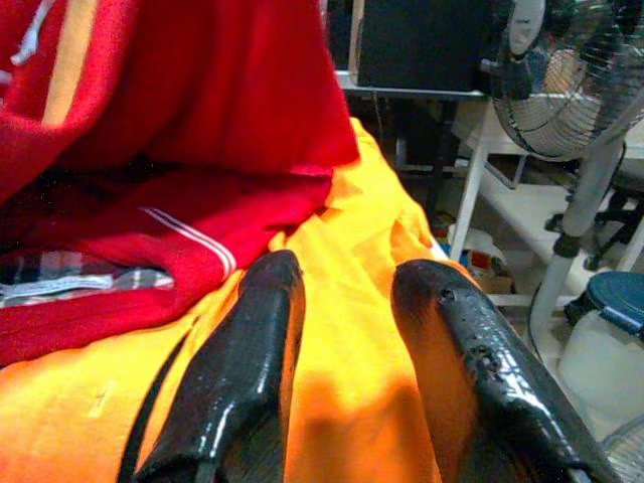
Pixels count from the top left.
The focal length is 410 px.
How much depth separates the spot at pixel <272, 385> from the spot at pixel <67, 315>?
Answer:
136mm
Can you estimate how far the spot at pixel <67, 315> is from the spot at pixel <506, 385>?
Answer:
205mm
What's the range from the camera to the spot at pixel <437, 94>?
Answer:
951mm
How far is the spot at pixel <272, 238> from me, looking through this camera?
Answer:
280mm
